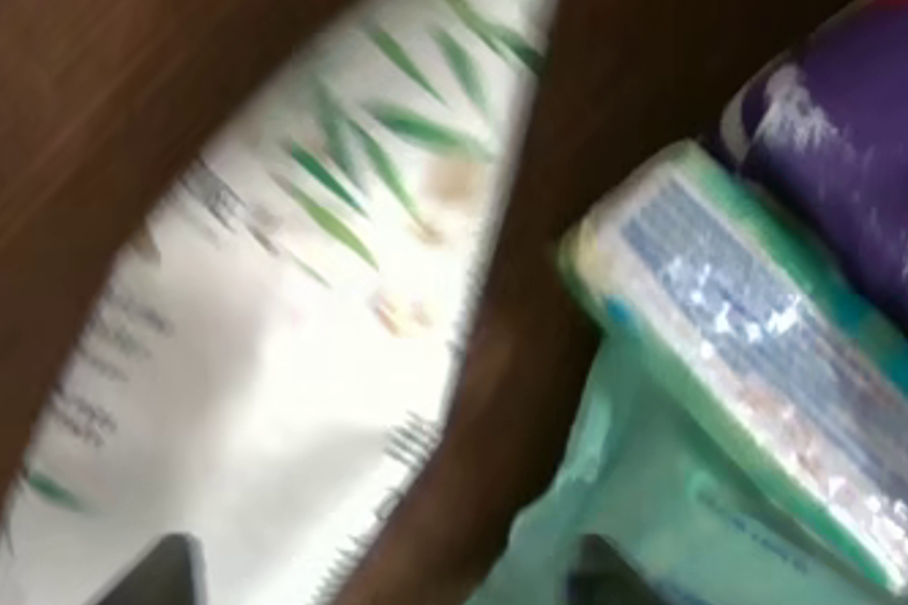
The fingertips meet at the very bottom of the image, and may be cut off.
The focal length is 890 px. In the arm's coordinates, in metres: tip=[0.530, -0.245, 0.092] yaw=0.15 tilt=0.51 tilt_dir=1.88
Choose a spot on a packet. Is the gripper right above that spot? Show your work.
Packet: pixel (244, 421)
Going straight down, the gripper lands at: (400, 484)
Offset right in the image ≈ -0.026 m
Offset up in the image ≈ 0.011 m
Image right, in the arm's axes = (cos(yaw), sin(yaw)) = (cos(0.15), sin(0.15)) = (0.989, 0.149)
Image up, in the arm's axes = (-sin(yaw), cos(yaw)) = (-0.149, 0.989)
Move = offset right * image right + offset up * image up = -0.026 * (0.989, 0.149) + 0.011 * (-0.149, 0.989) = (-0.027, 0.007) m
Goal = tip + move = (0.530, -0.245) + (-0.027, 0.007) = (0.503, -0.238) m
Length of the move = sqrt((-0.027)^2 + 0.007^2) = 0.028 m
Lined up (within 0.02 m)? 0.028 >= 0.02, so no
